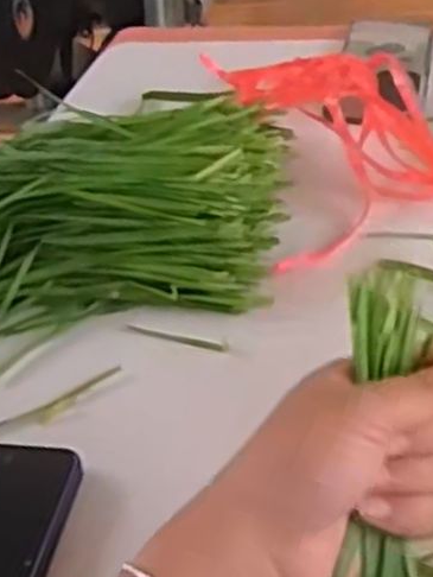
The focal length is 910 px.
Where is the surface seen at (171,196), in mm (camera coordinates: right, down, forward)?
(-29, -59, 579)

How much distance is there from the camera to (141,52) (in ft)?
2.703

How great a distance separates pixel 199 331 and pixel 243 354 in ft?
0.104

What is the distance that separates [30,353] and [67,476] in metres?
0.107

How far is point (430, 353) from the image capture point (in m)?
0.382

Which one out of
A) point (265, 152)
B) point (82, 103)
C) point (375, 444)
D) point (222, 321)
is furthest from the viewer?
point (82, 103)

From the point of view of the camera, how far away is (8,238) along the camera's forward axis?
1.905ft

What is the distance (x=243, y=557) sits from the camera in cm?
33.9

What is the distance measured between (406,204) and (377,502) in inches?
11.78

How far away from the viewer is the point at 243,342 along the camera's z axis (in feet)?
1.791

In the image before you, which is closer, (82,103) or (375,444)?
(375,444)

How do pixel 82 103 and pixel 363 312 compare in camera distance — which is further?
pixel 82 103

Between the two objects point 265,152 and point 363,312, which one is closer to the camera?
point 363,312

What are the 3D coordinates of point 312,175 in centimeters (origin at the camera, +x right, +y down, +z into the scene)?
(7.2, -8.5, 67.7)

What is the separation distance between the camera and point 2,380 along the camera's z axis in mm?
549

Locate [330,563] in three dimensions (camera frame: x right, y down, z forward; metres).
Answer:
(0.043, 0.099, 0.354)

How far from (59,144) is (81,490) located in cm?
25.2

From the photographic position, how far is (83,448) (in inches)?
19.87

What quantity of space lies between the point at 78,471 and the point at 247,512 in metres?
0.160

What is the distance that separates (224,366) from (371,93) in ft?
0.831

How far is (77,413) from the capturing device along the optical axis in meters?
0.526

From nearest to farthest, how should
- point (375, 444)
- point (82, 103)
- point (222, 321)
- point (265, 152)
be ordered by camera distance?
point (375, 444)
point (222, 321)
point (265, 152)
point (82, 103)

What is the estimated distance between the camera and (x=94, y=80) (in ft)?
2.684
